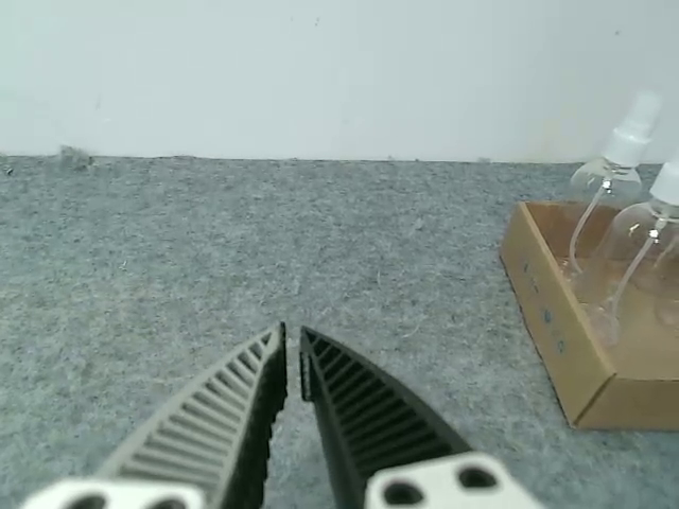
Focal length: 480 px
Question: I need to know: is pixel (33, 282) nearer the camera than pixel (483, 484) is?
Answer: No.

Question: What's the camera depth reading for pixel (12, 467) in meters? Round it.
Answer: 0.25 m.

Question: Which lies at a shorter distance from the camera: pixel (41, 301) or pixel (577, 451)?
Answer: Pixel (577, 451).

